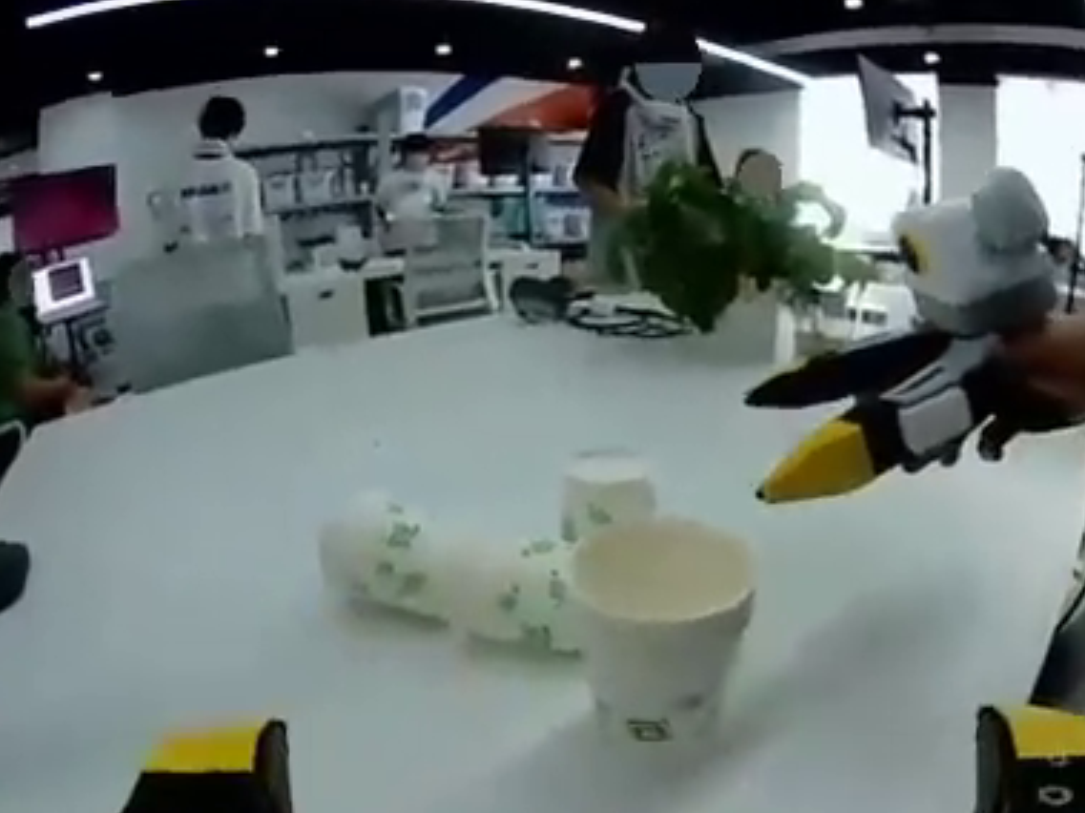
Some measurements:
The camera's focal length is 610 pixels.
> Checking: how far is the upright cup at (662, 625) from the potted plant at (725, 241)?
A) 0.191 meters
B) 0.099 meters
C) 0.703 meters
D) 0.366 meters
C)
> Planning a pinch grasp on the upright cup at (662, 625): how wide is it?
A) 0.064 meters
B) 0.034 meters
A)
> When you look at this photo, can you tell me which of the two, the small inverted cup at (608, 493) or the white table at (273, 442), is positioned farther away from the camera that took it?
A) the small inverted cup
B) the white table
B)
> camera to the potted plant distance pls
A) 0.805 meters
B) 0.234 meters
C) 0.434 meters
A)
